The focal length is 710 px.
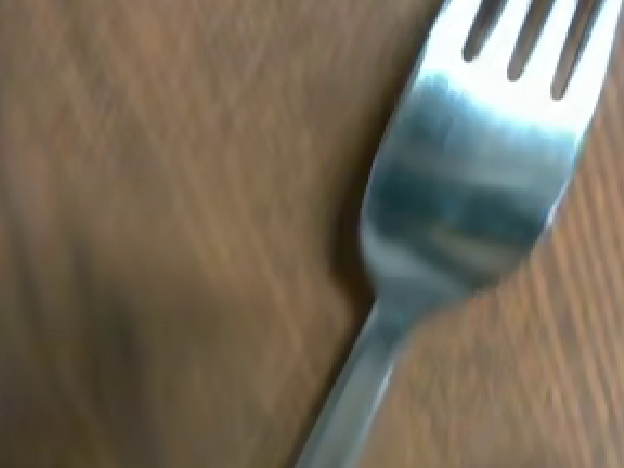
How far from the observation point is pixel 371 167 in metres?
0.11

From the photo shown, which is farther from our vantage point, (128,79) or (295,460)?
(295,460)

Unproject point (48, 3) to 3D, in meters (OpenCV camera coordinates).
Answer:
(-0.039, -0.034, 0.111)

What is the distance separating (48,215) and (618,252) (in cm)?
9.5

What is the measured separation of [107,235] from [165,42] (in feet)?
0.11

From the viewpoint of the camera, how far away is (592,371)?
0.395 ft

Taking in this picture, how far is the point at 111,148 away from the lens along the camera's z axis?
4.63 inches

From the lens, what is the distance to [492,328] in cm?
12.0

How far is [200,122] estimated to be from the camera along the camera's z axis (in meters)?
0.11

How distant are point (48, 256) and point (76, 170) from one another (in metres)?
0.02

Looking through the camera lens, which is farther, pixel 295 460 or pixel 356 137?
pixel 295 460

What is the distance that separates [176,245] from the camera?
0.12 meters

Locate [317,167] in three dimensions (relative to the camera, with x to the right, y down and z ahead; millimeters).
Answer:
(1, -11, 114)

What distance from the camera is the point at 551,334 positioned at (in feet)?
0.39

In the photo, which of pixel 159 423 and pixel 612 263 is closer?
pixel 612 263

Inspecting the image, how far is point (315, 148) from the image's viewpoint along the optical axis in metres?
0.11

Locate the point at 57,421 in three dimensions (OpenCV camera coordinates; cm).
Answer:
(-4.7, 3.5, 13.7)

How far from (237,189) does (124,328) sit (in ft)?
0.11

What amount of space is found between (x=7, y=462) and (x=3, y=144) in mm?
63

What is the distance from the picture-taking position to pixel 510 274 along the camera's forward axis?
0.12m

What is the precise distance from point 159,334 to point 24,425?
34 mm
